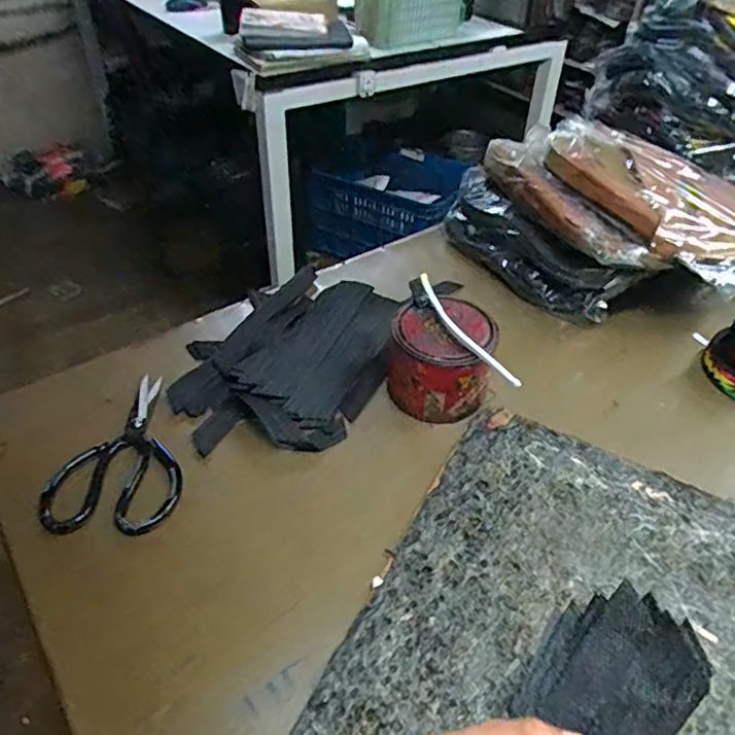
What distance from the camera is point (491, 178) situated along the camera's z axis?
2.675 feet

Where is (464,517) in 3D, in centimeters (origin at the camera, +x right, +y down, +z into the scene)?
(8.5, 13.1, 52.1)

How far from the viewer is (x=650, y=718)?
1.027 ft

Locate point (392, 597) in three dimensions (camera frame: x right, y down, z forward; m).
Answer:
(0.020, 0.180, 0.466)

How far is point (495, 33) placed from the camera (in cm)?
166.1

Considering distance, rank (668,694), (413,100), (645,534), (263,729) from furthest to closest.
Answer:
(413,100) > (645,534) > (263,729) > (668,694)

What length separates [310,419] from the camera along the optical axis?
611 mm

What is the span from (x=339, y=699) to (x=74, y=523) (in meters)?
0.277

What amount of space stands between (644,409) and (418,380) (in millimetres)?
263

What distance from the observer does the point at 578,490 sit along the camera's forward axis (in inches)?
21.58

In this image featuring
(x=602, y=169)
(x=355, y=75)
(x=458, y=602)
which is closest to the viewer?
(x=458, y=602)

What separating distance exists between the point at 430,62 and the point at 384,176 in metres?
0.648

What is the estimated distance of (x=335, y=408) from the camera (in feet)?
2.025

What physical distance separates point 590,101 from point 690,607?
771 mm

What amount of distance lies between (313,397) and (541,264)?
13.29 inches

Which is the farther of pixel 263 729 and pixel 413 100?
pixel 413 100

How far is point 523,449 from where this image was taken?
58.0 cm

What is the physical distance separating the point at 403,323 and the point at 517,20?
146.7 cm

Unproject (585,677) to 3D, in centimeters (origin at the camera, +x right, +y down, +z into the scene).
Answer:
(12.1, 17.2, 33.0)

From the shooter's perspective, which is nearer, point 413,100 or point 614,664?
point 614,664

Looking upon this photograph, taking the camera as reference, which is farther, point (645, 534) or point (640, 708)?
point (645, 534)

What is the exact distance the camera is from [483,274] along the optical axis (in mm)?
817

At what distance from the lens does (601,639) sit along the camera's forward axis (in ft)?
1.093
